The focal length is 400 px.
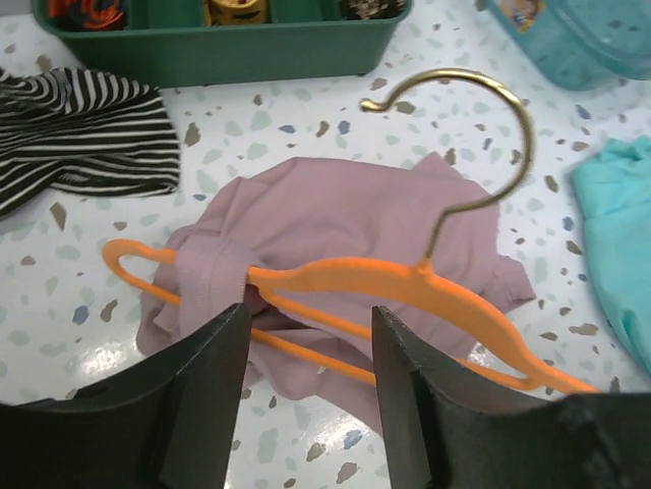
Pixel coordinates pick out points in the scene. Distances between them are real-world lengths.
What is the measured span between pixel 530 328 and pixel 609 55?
10.30 inches

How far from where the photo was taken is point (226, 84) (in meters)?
0.39

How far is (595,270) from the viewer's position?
1.267ft

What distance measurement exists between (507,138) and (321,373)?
12.27 inches

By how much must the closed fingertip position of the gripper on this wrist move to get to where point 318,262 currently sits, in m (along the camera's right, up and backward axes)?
(0.002, 0.018, -0.034)

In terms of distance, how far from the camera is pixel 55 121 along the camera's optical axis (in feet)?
1.11

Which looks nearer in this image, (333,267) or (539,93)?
(333,267)

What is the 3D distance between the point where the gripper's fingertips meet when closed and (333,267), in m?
0.03

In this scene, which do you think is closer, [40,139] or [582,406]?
[582,406]

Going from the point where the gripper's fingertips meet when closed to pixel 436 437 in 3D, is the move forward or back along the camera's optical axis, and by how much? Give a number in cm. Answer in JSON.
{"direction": "back", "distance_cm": 8.9}

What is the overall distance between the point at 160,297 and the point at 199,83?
0.21 metres

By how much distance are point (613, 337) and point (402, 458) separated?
15.91 inches

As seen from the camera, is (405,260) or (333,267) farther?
(405,260)

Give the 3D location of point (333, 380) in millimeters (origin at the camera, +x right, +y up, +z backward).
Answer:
(1, -112, -335)

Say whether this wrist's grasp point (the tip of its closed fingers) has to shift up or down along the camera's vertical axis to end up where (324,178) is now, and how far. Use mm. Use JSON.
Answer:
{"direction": "up", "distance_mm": 88}

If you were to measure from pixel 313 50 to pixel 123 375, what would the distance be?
348 millimetres

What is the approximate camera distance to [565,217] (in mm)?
411

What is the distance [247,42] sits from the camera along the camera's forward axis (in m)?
0.33

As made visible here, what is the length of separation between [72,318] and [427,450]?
352mm

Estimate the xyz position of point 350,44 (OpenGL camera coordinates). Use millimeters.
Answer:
(17, 185, -360)

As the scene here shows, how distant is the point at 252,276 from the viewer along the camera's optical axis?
21.1 centimetres

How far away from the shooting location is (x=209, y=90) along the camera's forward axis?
0.39 metres

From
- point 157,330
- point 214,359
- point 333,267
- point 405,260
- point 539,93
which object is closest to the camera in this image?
point 214,359

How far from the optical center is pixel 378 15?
368 mm

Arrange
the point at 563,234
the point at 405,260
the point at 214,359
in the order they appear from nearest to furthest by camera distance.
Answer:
the point at 214,359 < the point at 405,260 < the point at 563,234

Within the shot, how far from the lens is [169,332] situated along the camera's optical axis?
0.31 m

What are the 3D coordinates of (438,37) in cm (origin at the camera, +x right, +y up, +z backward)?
(12.0, 23.7, -44.2)
